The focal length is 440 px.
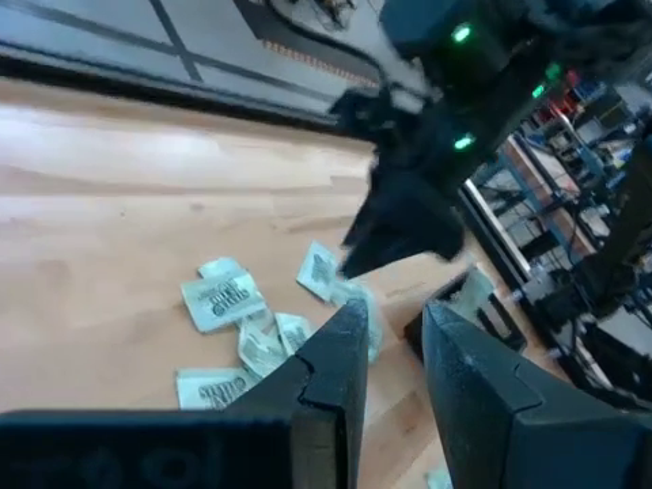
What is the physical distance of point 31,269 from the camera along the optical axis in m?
0.251

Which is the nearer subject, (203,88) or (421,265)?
(203,88)

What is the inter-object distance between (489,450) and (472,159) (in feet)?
0.855

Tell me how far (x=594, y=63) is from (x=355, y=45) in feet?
12.243

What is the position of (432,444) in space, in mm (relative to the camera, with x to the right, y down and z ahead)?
(93, 175, 375)

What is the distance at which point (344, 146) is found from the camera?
1.981 feet

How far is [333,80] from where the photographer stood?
317.1cm

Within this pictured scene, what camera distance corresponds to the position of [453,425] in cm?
9.1

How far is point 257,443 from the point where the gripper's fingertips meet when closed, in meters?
0.075

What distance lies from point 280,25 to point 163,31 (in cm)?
120.0

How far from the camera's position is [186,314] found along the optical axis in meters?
0.295

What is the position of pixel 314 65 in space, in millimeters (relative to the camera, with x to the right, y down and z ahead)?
(-74, -1245, 3087)

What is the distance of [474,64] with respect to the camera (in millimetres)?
262

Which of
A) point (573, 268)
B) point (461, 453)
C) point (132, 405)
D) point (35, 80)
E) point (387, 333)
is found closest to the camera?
point (461, 453)

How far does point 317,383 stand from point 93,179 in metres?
0.296

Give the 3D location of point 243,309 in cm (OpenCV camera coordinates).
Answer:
(-5.9, 4.7, 32.5)

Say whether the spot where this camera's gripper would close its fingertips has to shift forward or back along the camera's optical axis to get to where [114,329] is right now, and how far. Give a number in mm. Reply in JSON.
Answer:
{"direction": "forward", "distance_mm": 152}

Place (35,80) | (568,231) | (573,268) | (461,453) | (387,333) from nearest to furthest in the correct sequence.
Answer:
1. (461,453)
2. (35,80)
3. (387,333)
4. (573,268)
5. (568,231)

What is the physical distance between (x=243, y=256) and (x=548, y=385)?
31.2 cm

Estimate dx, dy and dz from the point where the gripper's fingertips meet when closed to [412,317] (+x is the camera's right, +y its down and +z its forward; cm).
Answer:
(7.6, 5.9, 36.4)

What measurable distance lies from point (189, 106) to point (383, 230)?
235 millimetres

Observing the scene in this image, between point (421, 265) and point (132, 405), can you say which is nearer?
point (132, 405)

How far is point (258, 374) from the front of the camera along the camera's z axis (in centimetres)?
29.9

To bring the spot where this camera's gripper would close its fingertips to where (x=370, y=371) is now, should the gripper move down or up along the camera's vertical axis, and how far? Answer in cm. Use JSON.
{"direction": "down", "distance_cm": 9.0}

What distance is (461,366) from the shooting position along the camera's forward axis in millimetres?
83

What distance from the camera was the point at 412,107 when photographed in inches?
12.05

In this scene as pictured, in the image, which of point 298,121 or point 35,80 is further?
point 298,121
